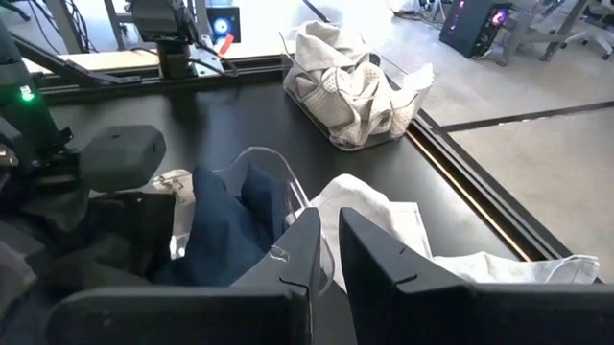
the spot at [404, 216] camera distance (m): 0.4
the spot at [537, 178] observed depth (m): 1.8
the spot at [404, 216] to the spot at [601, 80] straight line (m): 3.6
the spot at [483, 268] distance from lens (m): 0.3
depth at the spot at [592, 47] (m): 3.4
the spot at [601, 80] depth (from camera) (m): 2.8
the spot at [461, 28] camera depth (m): 2.9
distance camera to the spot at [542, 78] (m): 2.8
